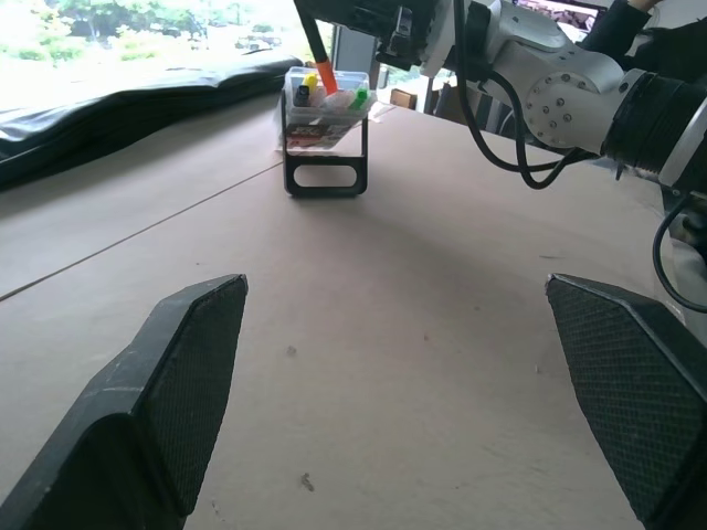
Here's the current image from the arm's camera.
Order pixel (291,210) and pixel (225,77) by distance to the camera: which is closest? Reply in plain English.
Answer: Pixel (291,210), I think.
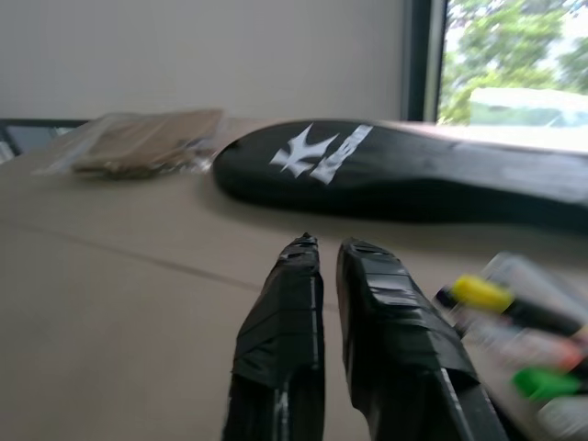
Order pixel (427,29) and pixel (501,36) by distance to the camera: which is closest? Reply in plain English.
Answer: Pixel (427,29), I think.
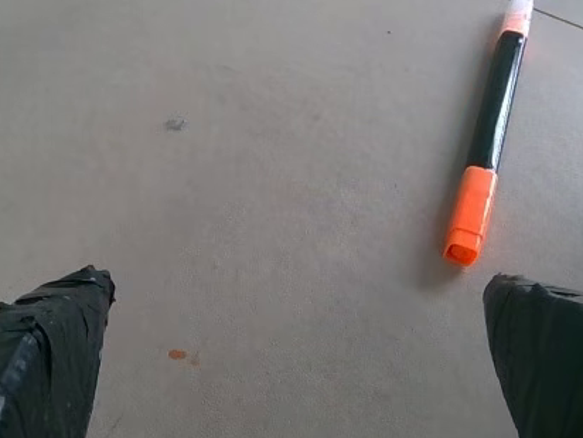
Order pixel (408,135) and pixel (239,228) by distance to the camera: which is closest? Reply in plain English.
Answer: Pixel (239,228), I think.
